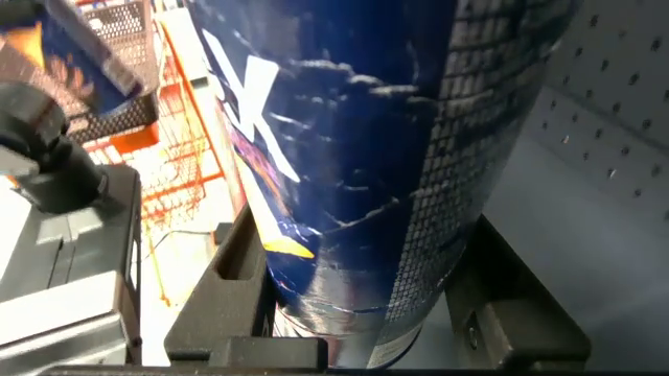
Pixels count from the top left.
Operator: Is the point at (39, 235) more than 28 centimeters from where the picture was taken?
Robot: Yes
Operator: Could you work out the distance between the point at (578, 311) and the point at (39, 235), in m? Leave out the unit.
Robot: 0.586
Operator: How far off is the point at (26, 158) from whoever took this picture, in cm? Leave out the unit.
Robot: 38.7
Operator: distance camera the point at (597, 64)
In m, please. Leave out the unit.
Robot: 0.288
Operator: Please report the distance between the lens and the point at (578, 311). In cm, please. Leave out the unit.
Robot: 24.7
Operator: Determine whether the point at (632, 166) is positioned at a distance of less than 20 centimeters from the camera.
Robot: No
